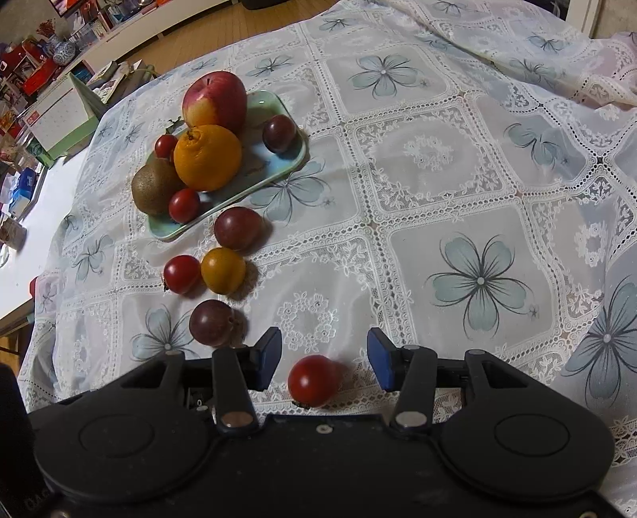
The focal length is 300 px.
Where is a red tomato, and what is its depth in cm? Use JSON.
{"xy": [313, 380], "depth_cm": 17.4}
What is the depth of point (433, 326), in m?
0.193
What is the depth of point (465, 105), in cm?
25.2
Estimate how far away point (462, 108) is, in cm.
25.4
